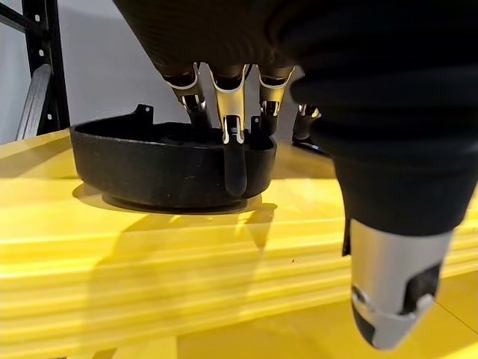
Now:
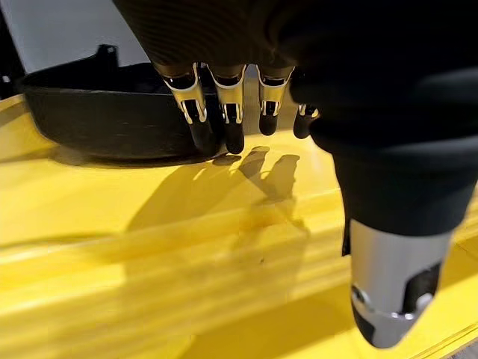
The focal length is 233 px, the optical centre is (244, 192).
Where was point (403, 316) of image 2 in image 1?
on the gripper
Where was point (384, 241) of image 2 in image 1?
on the gripper
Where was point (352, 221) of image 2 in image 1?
on the gripper
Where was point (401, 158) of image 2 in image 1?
on the gripper
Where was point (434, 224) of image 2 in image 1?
on the gripper
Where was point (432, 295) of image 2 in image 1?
on the gripper
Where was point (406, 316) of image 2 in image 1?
on the gripper
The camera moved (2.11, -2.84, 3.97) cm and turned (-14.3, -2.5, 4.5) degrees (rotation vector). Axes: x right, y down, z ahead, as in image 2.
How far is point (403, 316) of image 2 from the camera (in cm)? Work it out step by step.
Same point in image 1: it moves with the camera, so can't triangulate
Estimated depth ~ 7.0 cm
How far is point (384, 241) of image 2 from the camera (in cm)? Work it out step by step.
Same point in image 1: it moves with the camera, so can't triangulate
Estimated depth ~ 6.3 cm
